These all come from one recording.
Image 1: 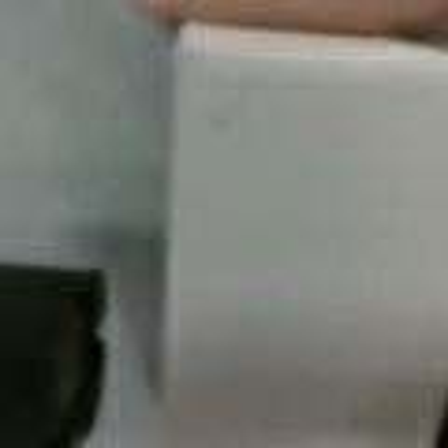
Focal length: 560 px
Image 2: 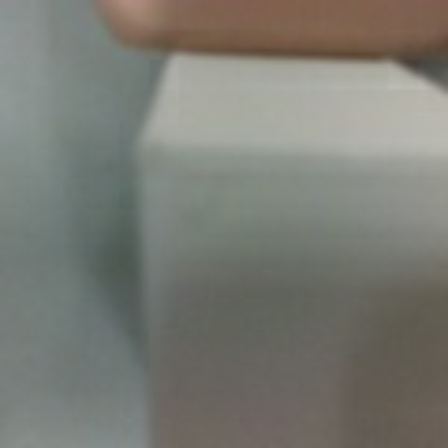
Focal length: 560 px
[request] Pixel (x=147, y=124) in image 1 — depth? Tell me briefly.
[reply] Pixel (x=147, y=124) in image 1 sits about 7.3 cm away.
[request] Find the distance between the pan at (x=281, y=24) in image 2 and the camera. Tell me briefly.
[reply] I'd estimate 4.6 cm.
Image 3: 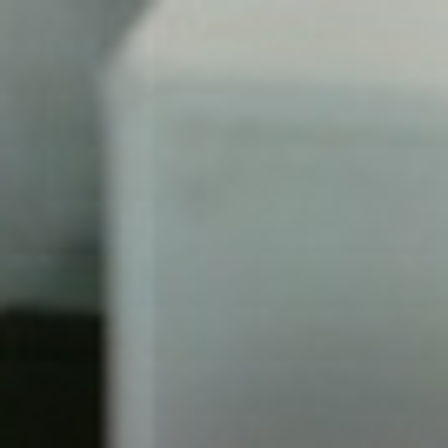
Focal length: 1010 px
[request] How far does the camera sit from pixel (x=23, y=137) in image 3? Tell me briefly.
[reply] It's 7.3 cm away.
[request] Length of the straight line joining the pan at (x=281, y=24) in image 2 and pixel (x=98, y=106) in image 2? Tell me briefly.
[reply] About 2.9 cm apart.
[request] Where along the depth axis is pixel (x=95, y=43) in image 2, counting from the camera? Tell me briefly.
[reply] Depth: 6.4 cm.
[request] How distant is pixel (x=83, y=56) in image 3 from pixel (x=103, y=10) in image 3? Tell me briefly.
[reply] The distance is about 0.4 cm.
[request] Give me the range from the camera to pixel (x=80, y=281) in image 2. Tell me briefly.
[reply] Depth: 7.6 cm.
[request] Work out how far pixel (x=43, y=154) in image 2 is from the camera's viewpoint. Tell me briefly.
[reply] Pixel (x=43, y=154) in image 2 sits about 6.9 cm away.
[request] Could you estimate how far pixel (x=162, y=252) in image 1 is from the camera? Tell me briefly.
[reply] Its depth is about 7.9 cm.
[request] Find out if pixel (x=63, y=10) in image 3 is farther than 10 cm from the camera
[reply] nope
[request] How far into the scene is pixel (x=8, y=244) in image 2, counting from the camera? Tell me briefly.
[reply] Depth: 7.3 cm.
